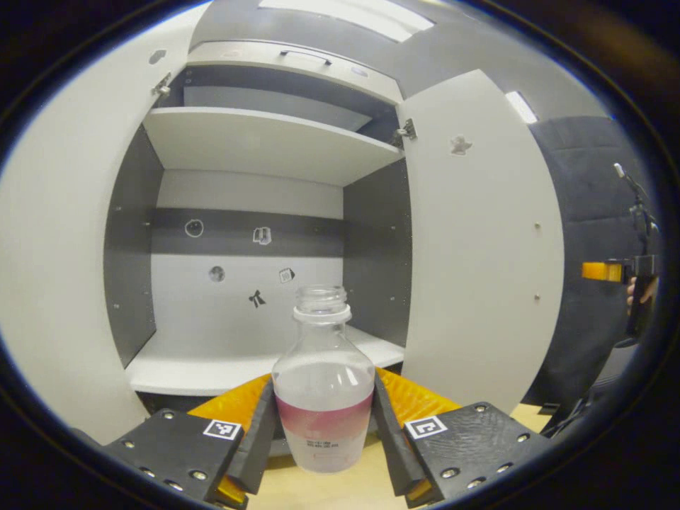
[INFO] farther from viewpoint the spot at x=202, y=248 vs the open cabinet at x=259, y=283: the open cabinet at x=259, y=283
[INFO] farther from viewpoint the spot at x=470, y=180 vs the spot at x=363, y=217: the spot at x=363, y=217
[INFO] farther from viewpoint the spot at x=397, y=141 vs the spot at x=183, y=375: the spot at x=397, y=141
